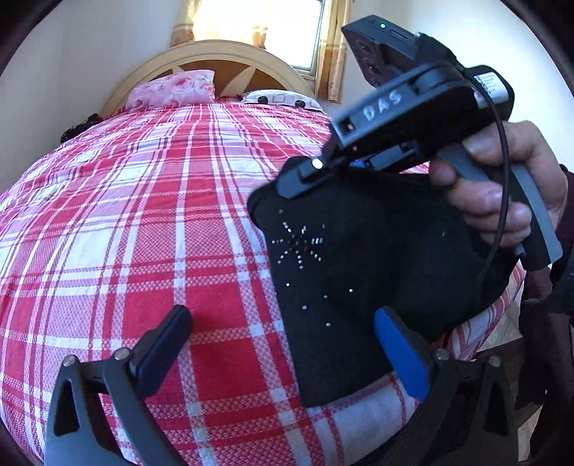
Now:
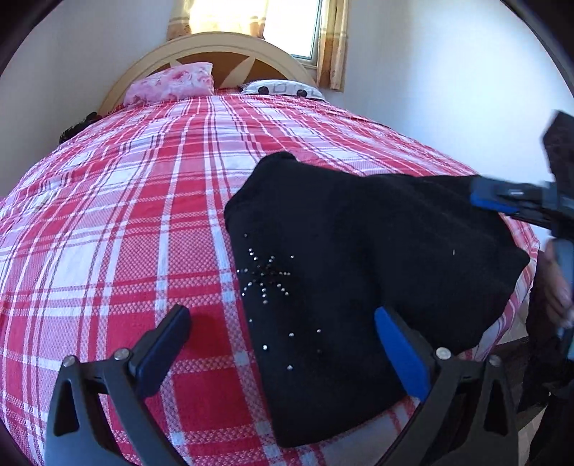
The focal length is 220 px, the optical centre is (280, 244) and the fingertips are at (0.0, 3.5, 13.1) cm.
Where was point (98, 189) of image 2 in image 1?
[109, 184]
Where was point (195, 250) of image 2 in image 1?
[211, 237]
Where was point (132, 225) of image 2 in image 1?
[148, 215]
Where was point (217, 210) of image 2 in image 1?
[229, 206]
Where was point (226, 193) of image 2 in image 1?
[236, 191]
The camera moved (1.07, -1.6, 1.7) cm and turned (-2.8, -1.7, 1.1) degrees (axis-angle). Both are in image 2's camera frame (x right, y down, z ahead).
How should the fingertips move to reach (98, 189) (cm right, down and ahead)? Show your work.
Match in image 1: (109, 184)
Lens distortion: too large to triangulate
Depth ≈ 19.7 cm
Right of the camera ≈ -22.6 cm
Down from the camera ≈ -6.8 cm
Offset = (right, down, depth) - fingertips = (-22.6, -6.8, 19.7) - (0.0, 3.5, 13.1) = (-22.6, -10.3, 6.6) cm
Between the fingers? no
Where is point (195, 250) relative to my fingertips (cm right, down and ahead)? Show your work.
Match in image 1: (211, 237)
Lens distortion: small
Corrected for the turn = (211, 237) rotated by (2.8, 1.7, -1.1) degrees = (218, 228)
Parallax in x = 218 - 195 = 23 px
Pixels from centre = 218 - 280 = -62 px
Depth = (focal length × move right - pixels from centre × move ahead) / parallax = (220 × 1.07 - (-62) × 1.7) / 23 = (235.4 - (-105.4)) / 23 = 340.8 / 23 = 14.8 cm
Right of the camera ≈ -6.0 cm
Down from the camera ≈ 0.4 cm
Offset = (right, down, depth) - fingertips = (-6.0, 0.4, 14.8) - (0.0, 3.5, 13.1) = (-6.0, -3.1, 1.7) cm
Between the fingers? no
